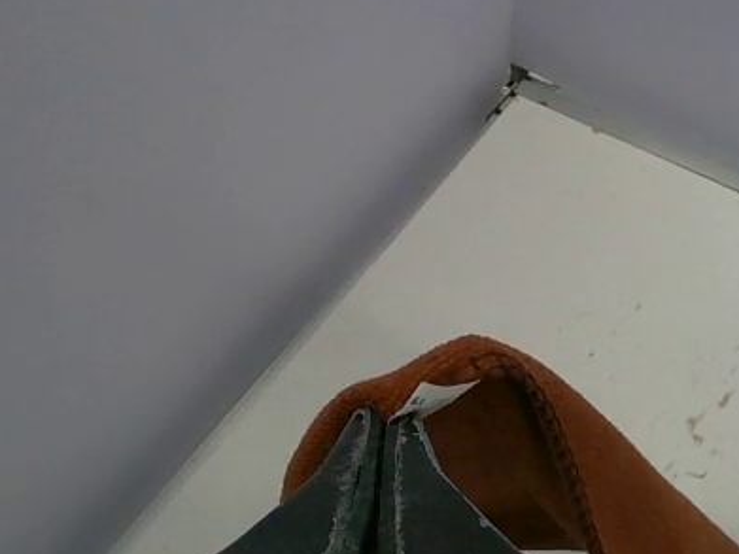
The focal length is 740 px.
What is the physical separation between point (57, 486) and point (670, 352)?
0.47m

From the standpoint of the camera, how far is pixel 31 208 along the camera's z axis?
393 mm

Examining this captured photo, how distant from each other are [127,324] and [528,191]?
0.37 m

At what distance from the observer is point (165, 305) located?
1.700ft

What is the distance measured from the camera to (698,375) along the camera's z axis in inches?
22.10

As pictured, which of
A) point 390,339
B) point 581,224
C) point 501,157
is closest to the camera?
point 390,339

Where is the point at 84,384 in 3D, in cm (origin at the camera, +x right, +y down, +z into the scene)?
(-18.4, 7.0, 49.1)

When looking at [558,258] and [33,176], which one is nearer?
[33,176]

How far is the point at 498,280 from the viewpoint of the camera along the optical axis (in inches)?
24.89

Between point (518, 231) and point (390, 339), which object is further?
point (518, 231)

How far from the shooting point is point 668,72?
650 millimetres

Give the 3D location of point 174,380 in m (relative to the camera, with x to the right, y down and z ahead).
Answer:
(-0.146, 0.079, 0.568)

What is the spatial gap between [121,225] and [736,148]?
0.53 meters

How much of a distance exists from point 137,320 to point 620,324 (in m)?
0.37

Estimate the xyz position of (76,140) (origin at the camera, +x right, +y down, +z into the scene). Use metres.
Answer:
(-0.150, -0.070, 0.395)

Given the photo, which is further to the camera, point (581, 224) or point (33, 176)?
point (581, 224)

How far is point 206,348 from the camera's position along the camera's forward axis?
581mm

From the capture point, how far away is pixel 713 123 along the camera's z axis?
2.147ft

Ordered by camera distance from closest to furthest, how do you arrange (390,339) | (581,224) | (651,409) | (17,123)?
(17,123)
(651,409)
(390,339)
(581,224)

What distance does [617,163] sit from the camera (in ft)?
2.25

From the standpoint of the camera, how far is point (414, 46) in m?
0.61

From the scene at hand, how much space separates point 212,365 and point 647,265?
37.4 cm

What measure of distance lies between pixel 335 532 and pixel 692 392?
0.54m
